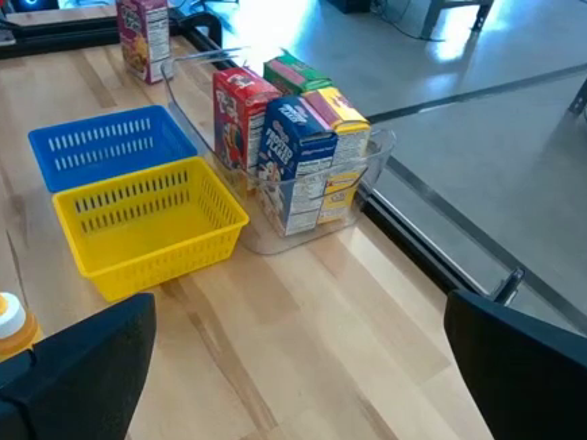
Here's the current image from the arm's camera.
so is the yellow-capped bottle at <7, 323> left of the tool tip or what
yes
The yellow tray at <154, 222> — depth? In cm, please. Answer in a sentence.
The distance from the camera to the yellow tray at <154, 222> comes out to 46.8 cm.
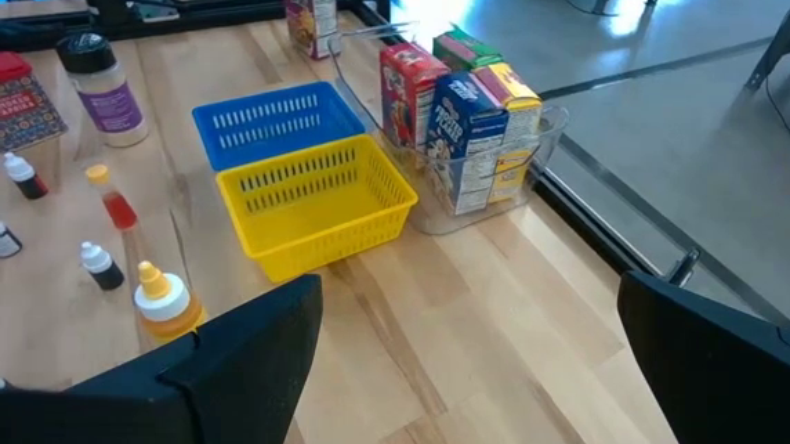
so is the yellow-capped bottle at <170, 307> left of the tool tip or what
yes
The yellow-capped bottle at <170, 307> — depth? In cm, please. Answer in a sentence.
The distance from the camera to the yellow-capped bottle at <170, 307> comes out to 27.1 cm.
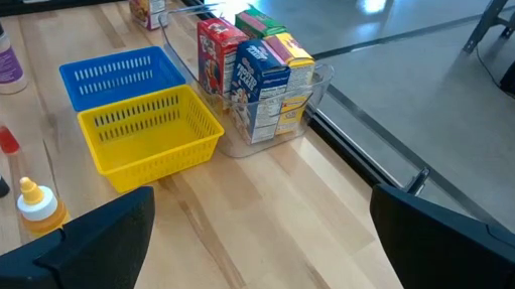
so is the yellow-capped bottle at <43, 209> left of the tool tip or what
yes
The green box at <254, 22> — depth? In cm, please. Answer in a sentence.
The distance from the camera to the green box at <254, 22> comes out to 46.4 cm.
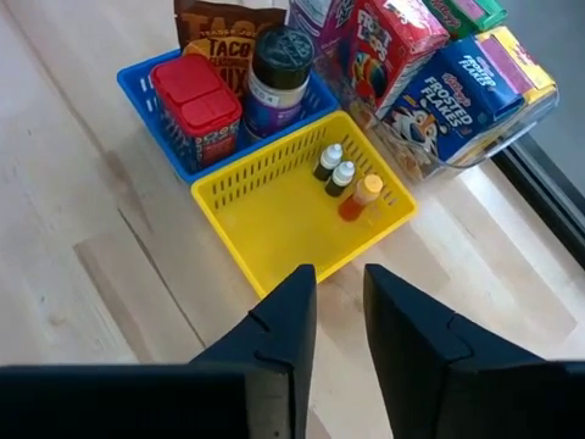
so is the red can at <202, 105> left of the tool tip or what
yes
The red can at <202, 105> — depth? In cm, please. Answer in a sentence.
The distance from the camera to the red can at <202, 105> comes out to 28.8 cm.
